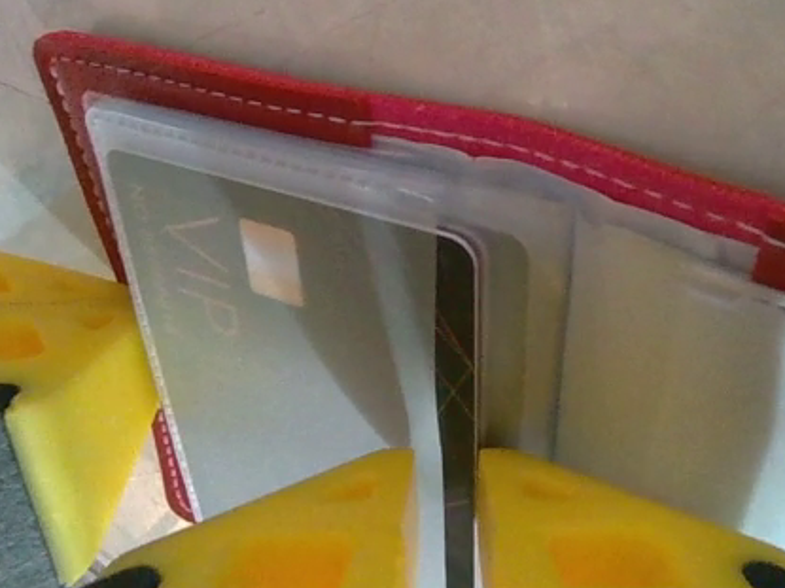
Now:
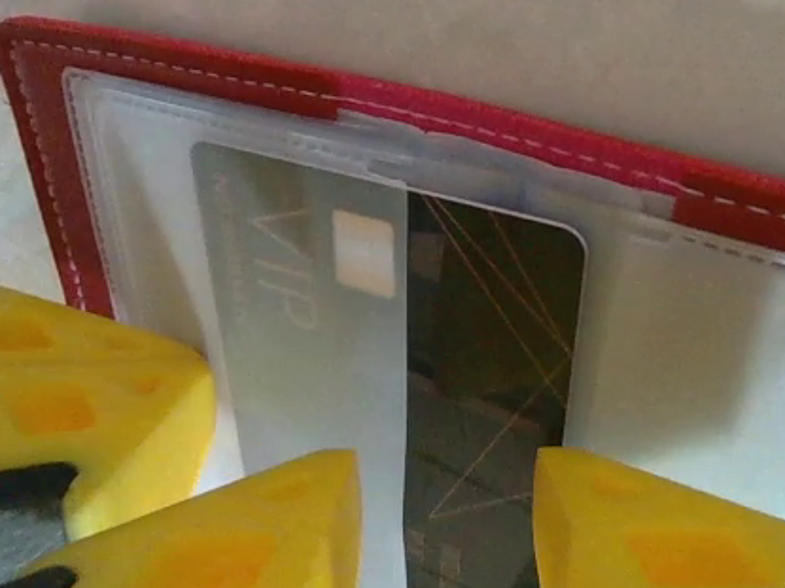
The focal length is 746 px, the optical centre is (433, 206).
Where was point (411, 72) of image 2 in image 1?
[520, 92]
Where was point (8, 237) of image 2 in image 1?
[54, 242]
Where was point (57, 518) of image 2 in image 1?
moved
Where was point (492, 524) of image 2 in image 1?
out of view
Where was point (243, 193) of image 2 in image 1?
moved
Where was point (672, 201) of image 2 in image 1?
moved
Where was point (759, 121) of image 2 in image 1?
out of view
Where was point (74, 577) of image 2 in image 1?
on the gripper
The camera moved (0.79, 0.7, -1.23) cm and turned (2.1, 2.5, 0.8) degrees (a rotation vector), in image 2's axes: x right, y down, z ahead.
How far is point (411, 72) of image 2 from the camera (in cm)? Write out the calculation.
In image 1: (520, 92)
Lens distortion: small
Corrected for the turn = (520, 92) rotated by (-2.1, -2.5, -0.8) degrees = (485, 119)
Parallax in x = 485 - 411 = 74 px
Pixels from centre = 485 - 433 = 52 px
Depth = (focal length * move right - pixels from centre * move ahead) / parallax = (746 * 0.79 - 52 * (-1.23)) / 74 = (589.34 - (-63.96)) / 74 = 653.3 / 74 = 8.8 cm
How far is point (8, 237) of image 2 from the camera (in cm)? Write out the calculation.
In image 1: (54, 242)
Lens distortion: small
Corrected for the turn = (54, 242) rotated by (-2.1, -2.5, -0.8) degrees = (12, 276)
Parallax in y = 276 - 237 = 39 px
Pixels from centre = 276 - 206 = 70 px
Depth = (focal length * move down - pixels from centre * move ahead) / parallax = (746 * 0.7 - 70 * (-1.23)) / 39 = (522.2 - (-86.1)) / 39 = 608.3 / 39 = 15.6 cm
